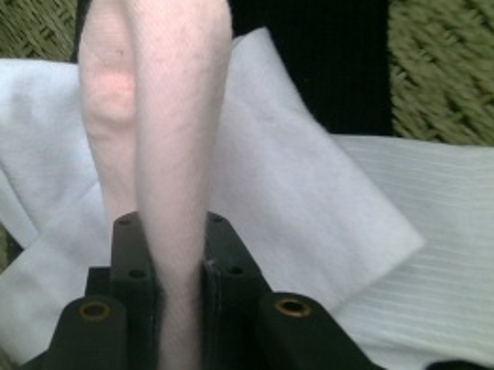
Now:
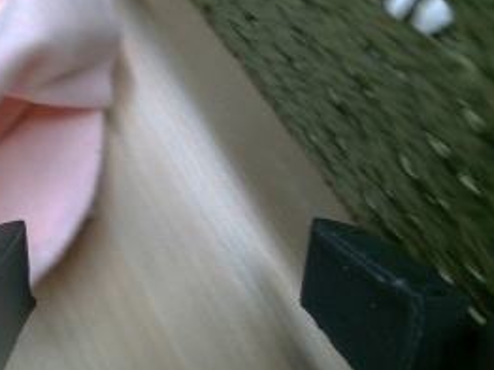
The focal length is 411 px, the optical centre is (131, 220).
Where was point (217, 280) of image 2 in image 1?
out of view
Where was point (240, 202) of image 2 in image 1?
out of view
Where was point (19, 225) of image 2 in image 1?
on the gripper
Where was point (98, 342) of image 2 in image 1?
out of view
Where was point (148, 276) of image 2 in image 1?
out of view
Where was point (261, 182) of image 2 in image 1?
out of view
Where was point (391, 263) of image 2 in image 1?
on the gripper
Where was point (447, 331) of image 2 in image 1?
on the gripper
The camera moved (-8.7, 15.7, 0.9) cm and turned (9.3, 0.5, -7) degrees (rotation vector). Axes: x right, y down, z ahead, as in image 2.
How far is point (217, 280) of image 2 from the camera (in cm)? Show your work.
In image 1: out of view, so can't triangulate
Depth by eye ~ 13.5 cm
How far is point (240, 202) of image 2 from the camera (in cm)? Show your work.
In image 1: out of view, so can't triangulate
Depth by eye ~ 14.0 cm
